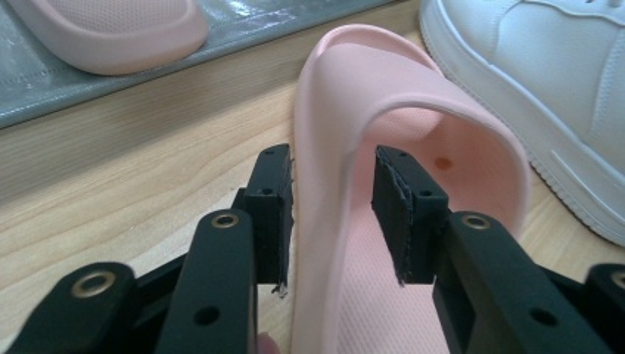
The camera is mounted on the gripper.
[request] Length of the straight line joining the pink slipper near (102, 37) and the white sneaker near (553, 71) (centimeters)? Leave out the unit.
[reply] 26.6
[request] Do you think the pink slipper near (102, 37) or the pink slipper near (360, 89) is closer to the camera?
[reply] pink slipper near (360, 89)
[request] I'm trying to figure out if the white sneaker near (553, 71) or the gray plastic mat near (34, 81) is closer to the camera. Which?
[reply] gray plastic mat
